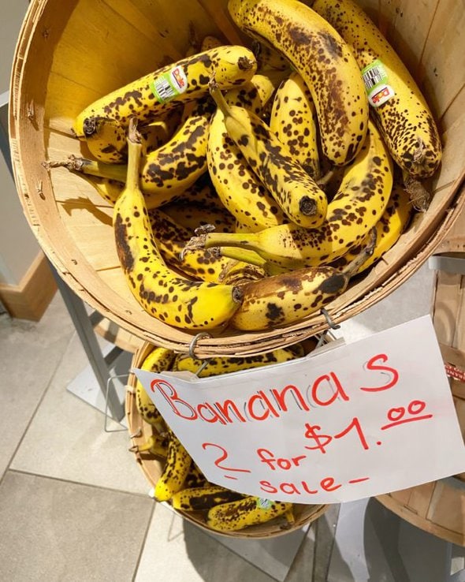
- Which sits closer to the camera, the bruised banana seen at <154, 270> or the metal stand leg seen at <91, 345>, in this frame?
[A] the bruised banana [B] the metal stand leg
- [A] the bruised banana
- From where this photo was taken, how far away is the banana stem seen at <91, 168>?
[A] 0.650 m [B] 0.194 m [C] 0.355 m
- [A] 0.650 m
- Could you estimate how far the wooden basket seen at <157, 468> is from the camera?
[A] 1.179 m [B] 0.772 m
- [B] 0.772 m
